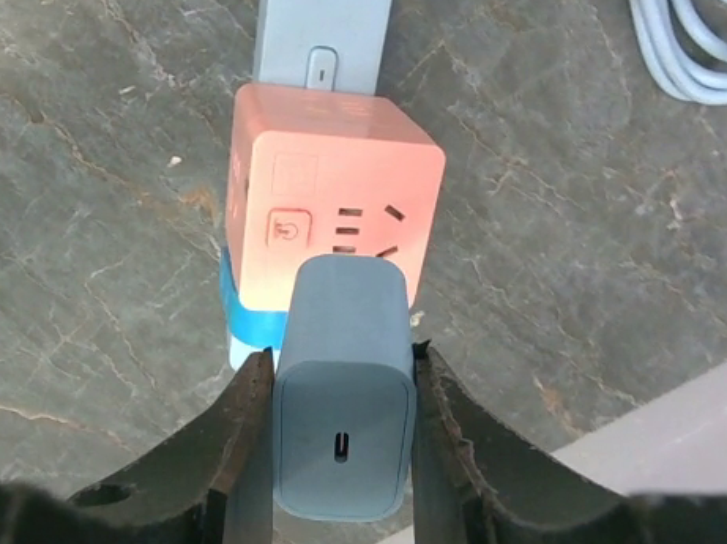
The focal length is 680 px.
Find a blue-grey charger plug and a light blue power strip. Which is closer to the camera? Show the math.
Blue-grey charger plug: pixel (342, 393), depth ≈ 12.5 cm
Light blue power strip: pixel (322, 24), depth ≈ 23.9 cm
Compare the depths: 12.5 < 23.9
Answer: blue-grey charger plug
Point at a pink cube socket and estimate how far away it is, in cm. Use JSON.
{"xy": [333, 210], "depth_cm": 20.7}
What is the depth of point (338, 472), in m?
0.130
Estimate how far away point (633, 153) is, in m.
0.333
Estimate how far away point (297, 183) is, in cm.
20.1
